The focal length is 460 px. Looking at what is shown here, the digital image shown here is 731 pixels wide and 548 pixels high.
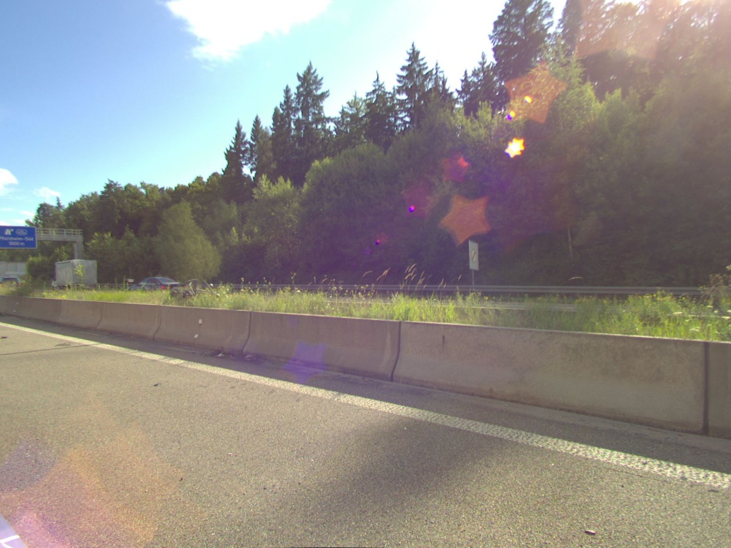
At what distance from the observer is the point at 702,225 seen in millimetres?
22169

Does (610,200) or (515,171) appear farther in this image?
(515,171)

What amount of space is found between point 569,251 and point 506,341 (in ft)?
70.9

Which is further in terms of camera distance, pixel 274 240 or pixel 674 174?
pixel 274 240

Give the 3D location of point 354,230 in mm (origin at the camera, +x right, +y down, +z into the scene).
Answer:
(-954, -3601, 38655)

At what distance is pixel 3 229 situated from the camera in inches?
2293

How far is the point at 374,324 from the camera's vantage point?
6.97 m

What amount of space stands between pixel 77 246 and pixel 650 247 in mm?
71146

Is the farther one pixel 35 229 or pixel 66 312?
pixel 35 229

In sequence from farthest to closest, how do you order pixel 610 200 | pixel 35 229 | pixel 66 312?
pixel 35 229
pixel 610 200
pixel 66 312

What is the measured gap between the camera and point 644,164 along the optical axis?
23.0 m

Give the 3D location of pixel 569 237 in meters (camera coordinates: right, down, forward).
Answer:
(11.41, -2.01, 26.42)

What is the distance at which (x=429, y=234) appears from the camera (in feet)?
102

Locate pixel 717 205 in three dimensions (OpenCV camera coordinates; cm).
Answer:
(1579, -299, 2169)

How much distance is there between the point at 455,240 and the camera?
3256cm

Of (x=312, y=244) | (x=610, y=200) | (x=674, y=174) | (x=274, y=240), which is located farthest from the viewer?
(x=274, y=240)

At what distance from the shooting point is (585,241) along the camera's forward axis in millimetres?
27828

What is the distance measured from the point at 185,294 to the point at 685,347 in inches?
897

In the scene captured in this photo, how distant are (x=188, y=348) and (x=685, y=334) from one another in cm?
857

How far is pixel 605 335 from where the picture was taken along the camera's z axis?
16.8 feet

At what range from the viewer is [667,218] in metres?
24.6

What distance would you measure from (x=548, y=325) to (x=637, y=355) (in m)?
0.99

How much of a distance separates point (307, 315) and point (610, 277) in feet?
71.6
